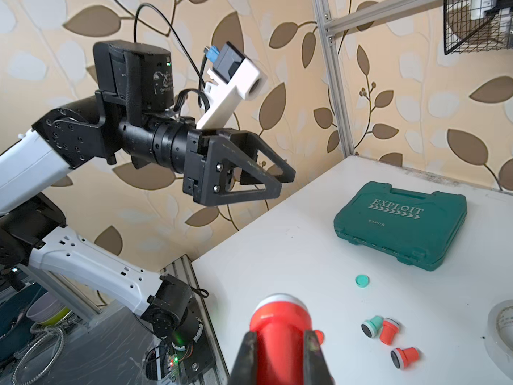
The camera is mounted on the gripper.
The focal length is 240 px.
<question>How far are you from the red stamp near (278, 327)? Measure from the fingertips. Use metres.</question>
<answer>0.008 metres</answer>
